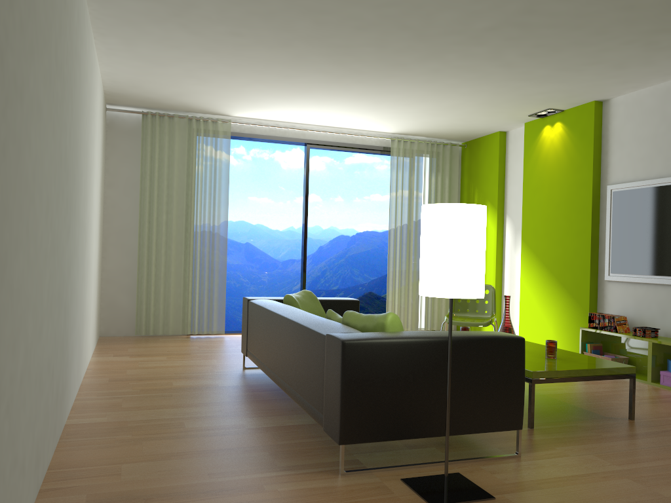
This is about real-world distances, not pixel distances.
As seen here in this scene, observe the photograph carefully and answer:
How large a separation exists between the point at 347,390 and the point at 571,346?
13.6 ft

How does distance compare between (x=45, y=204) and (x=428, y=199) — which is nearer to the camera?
(x=45, y=204)

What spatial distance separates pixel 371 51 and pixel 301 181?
9198 mm

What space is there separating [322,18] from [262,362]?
247cm

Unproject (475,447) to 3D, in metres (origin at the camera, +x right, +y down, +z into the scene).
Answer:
(0.75, 1.05, 3.13)

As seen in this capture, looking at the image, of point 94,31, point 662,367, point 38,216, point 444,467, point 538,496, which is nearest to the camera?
point 38,216

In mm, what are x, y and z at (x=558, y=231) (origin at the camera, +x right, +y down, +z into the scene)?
(2401, -215, 6254)

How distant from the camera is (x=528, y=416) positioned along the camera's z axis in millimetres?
3522

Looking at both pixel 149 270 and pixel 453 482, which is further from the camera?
pixel 149 270

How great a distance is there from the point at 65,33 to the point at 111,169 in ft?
13.4

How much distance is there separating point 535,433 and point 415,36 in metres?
2.85

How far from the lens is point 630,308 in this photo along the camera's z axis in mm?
5456

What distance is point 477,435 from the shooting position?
3.33 m

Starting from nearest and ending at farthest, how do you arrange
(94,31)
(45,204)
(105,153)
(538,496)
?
(45,204), (538,496), (94,31), (105,153)

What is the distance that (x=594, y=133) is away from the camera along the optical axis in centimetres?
582

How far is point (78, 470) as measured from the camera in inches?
104

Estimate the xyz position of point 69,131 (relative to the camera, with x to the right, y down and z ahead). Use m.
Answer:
(-1.42, -0.64, 3.10)

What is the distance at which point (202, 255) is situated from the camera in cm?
689

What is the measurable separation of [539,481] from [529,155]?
15.8 feet

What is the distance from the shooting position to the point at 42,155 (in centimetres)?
224

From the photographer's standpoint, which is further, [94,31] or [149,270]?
[149,270]

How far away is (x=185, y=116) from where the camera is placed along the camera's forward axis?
6797mm

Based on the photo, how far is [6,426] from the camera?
1719 millimetres
